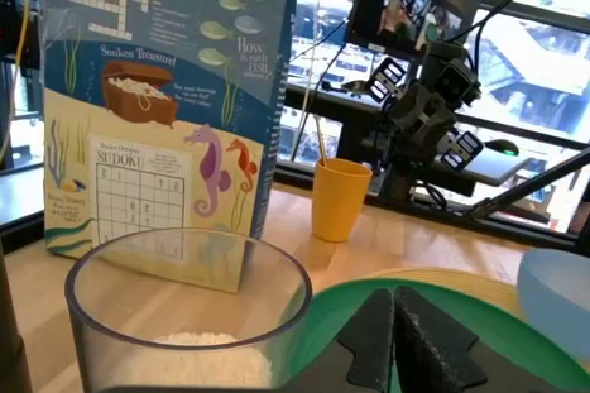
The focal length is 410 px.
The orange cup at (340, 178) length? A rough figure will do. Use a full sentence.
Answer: The maximum extent of the orange cup at (340, 178) is roughly 118 millimeters.
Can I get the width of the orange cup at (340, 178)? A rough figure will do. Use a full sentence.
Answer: The real-world width of the orange cup at (340, 178) is close to 68 millimeters.
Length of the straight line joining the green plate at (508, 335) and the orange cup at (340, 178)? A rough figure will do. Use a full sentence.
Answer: Measured in 3D, the distance from the green plate at (508, 335) to the orange cup at (340, 178) is 275 millimeters.
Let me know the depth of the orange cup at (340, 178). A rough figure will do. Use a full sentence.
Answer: The camera sees the orange cup at (340, 178) at a depth of 535 millimeters.
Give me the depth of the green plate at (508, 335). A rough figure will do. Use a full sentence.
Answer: From the viewpoint of this photo, the green plate at (508, 335) is 405 millimeters away.
